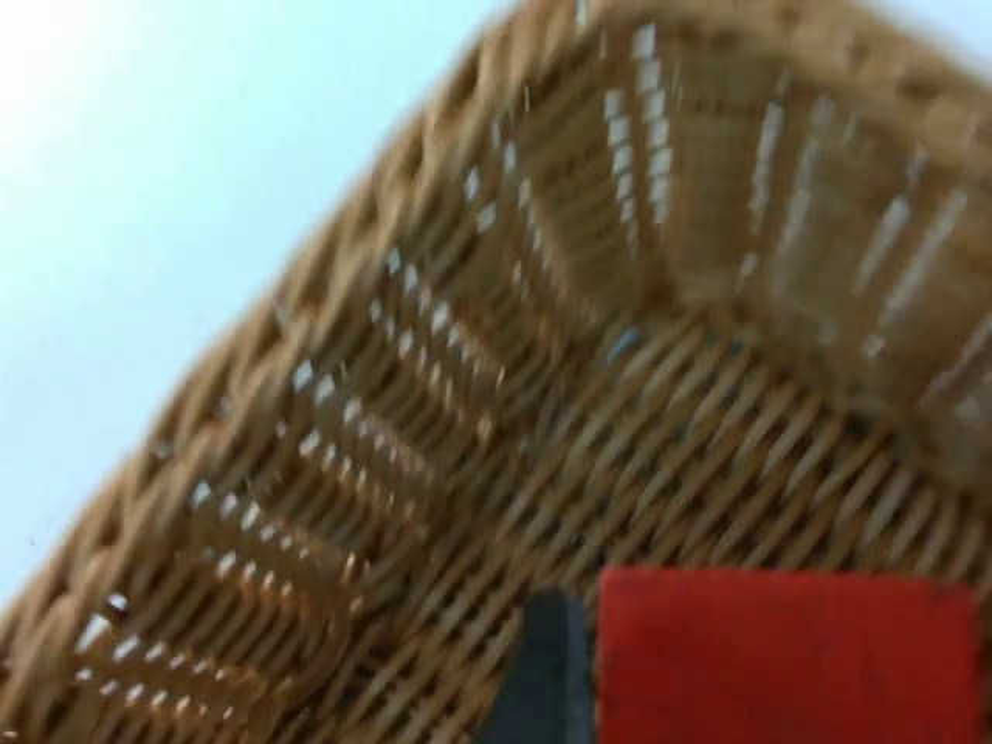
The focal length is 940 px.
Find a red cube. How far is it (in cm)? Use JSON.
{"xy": [783, 659], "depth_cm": 12.6}
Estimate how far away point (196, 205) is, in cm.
23.5
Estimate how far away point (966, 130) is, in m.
0.136
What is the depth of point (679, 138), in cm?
16.5
